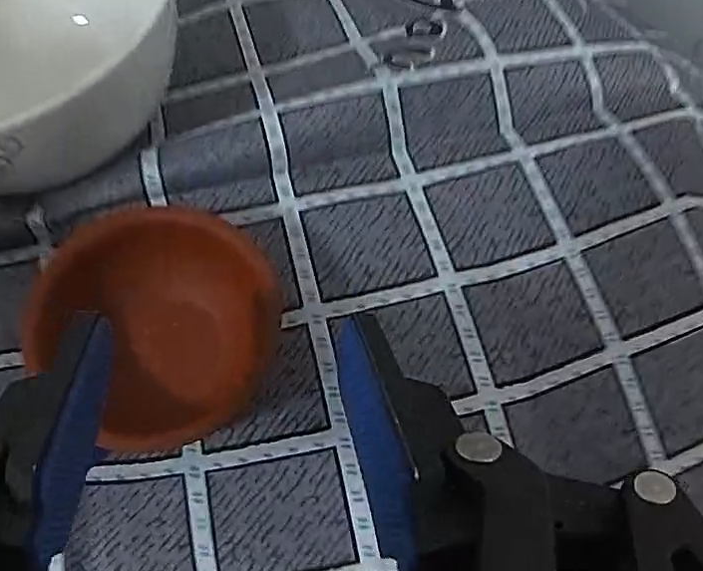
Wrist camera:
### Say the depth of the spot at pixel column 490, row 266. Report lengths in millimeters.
approximately 195 millimeters

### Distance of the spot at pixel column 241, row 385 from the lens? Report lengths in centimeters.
approximately 15.4 centimeters

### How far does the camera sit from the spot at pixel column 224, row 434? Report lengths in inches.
approximately 6.7 inches

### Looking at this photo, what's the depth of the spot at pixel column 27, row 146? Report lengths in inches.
approximately 6.2 inches

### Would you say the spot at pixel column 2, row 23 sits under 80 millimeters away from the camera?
no

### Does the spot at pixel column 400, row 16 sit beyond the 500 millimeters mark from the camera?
no

